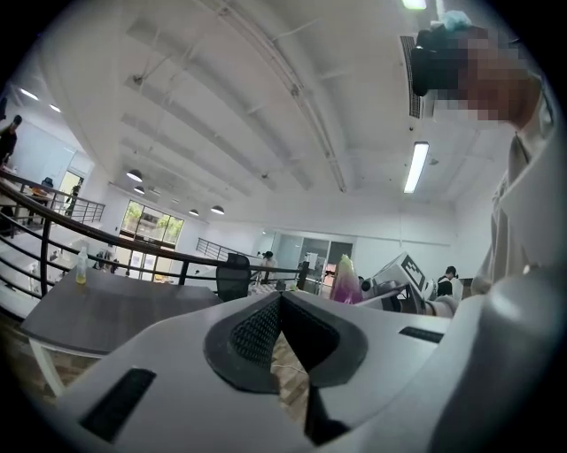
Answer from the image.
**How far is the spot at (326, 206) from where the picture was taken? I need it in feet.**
12.4 ft

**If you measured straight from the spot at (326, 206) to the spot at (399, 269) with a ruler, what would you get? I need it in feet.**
12.6 ft

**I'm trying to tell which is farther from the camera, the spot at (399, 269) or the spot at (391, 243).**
The spot at (391, 243)

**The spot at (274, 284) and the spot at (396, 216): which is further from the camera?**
The spot at (396, 216)

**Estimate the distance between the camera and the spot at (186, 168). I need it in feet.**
14.9 ft

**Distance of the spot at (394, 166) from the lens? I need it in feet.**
7.2 ft

